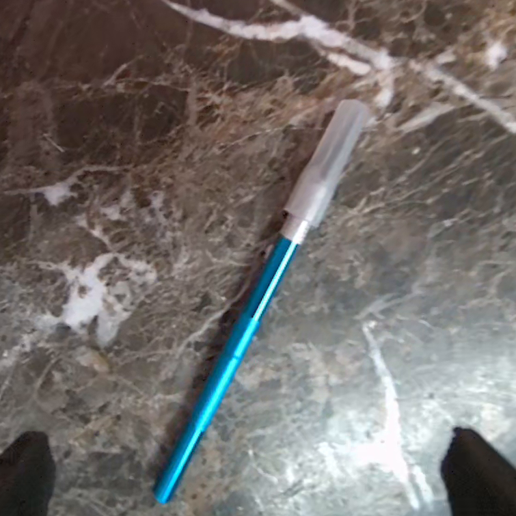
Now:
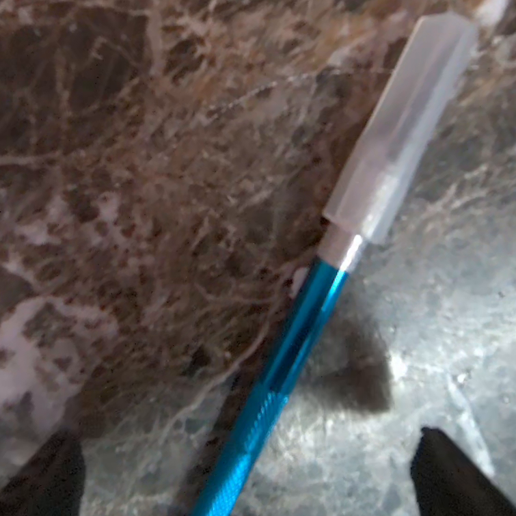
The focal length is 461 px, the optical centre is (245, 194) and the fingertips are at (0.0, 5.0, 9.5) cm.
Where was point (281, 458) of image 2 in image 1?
[254, 374]
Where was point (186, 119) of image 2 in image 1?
[206, 150]
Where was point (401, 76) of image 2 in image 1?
[329, 132]
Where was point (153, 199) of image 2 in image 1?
[184, 196]
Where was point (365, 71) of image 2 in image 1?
[311, 128]
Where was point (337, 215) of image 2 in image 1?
[291, 208]
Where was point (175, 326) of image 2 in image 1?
[192, 277]
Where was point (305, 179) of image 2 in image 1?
[275, 189]
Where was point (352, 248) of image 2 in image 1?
[300, 229]
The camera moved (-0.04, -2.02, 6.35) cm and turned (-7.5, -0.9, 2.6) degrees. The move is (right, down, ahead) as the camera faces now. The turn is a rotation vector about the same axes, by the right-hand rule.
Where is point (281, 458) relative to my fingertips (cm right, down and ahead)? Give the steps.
In image 1: (254, 374)
Lens distortion: small
With the camera's turn undone = (254, 374) rotated by (7.5, 0.9, -2.6) degrees = (267, 307)
Shift in y = 307 − 458 = -151 px
Pixels from centre = 307 − 194 = 113 px
Depth = (focal length × move down − pixels from centre × move ahead) / shift = (461 × (-2.02) − 113 × 6.35) / (-151) = (-931.22 − 717.55) / (-151) = -1648.77 / (-151) = 10.9 cm
Right of the camera ≈ 0.8 cm
Down from the camera ≈ 5.9 cm
Offset = (right, down, depth) − fingertips = (0.8, 5.9, 10.9) − (0.0, 5.0, 9.5) = (0.8, 0.9, 1.4) cm
Between the fingers? maybe
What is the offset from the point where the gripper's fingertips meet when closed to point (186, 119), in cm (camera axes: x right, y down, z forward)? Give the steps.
In image 1: (206, 150)
Lens distortion: small
With the camera's turn undone = (206, 150) rotated by (7.5, 0.9, -2.6) degrees = (209, 90)
Shift in y = 90 − 119 = -29 px
Pixels from centre = 90 − 194 = -104 px
Depth = (focal length × move down − pixels from centre × move ahead) / shift = (461 × (-2.02) − (-104) × 6.35) / (-29) = (-931.22 − (-660.4)) / (-29) = -270.82 / (-29) = 9.3 cm
Right of the camera = (x − centre x) × depth / focal length = (186 − 245) × 9.3 / 461 = -1.2 cm
Down from the camera = (y − centre y) × depth / focal length = (119 − 194) × 9.3 / 461 = -1.5 cm
Offset = (right, down, depth) − fingertips = (-1.2, -1.5, 9.3) − (0.0, 5.0, 9.5) = (-1.2, -6.5, -0.2) cm
Between the fingers? no
